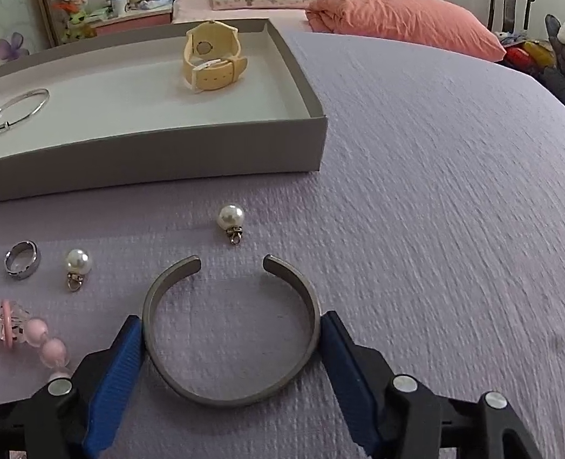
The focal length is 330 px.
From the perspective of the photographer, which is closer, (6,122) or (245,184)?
(245,184)

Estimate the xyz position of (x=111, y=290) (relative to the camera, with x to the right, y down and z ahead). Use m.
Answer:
(-0.073, 0.027, 0.129)

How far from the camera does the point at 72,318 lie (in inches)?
4.64

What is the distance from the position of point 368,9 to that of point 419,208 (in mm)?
1044

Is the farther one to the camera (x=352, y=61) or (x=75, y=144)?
(x=352, y=61)

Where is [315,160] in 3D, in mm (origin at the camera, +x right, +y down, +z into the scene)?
(18, -37, 176)

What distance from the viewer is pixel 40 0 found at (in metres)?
1.296

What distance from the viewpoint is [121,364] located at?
8.1 centimetres

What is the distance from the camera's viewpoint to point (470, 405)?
0.228 ft

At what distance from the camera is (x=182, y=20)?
4.306ft

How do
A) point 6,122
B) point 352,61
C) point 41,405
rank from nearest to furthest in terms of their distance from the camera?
point 41,405, point 6,122, point 352,61

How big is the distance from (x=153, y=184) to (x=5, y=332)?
110 millimetres

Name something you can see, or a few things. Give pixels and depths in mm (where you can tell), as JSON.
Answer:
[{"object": "ring", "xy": [22, 259]}, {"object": "silver bangle", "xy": [16, 110]}, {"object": "grey open cuff bracelet", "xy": [231, 333]}, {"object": "yellow watch", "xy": [213, 58]}, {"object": "grey tray", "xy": [104, 171], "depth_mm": 155}]

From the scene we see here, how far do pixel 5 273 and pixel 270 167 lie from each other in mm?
154

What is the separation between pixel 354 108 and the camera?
24.0 cm

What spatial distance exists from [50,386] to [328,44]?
388 millimetres

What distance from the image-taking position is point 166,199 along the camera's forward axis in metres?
0.165

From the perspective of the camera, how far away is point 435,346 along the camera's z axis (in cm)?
12.5
